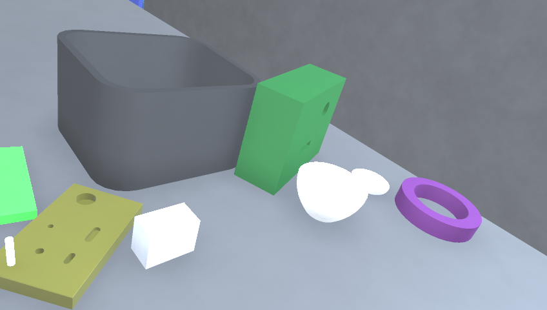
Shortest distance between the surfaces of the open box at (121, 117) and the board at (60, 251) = 22 millimeters
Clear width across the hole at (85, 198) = 18 millimeters
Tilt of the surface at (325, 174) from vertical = 18°
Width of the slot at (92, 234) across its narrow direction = 6 millimeters
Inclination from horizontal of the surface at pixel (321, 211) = 66°
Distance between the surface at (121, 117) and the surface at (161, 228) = 118 millimeters
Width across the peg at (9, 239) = 5 millimeters
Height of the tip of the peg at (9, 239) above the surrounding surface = 25 millimeters
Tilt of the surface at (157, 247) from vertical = 0°
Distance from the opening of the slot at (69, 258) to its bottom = 7 millimeters
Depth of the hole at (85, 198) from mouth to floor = 8 millimeters
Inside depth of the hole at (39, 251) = 5 millimeters
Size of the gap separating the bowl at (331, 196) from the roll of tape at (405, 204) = 81 millimeters
